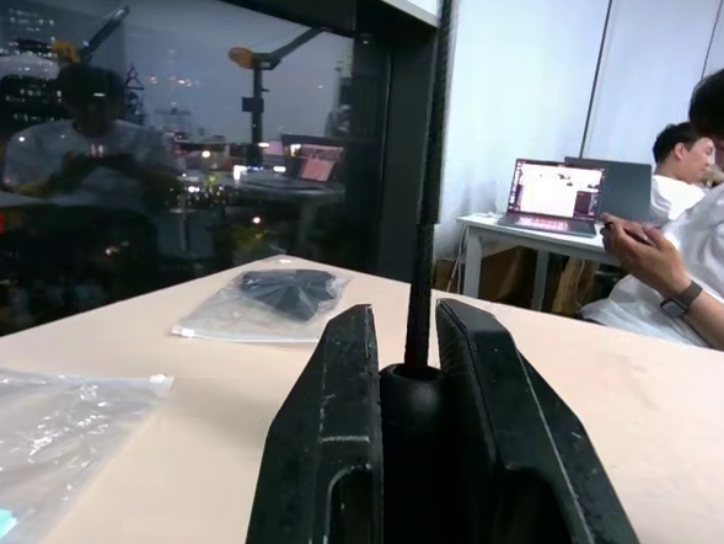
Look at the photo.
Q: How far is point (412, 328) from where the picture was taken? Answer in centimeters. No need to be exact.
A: Roughly 10cm
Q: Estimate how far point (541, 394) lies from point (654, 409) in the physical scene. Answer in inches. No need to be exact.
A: Roughly 18in
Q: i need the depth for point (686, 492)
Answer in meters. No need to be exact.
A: Roughly 0.34m
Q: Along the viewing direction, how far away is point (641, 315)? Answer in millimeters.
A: Roughly 938mm
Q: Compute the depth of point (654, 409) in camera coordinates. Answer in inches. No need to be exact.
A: Roughly 18in
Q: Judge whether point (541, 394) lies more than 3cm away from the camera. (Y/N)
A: Y
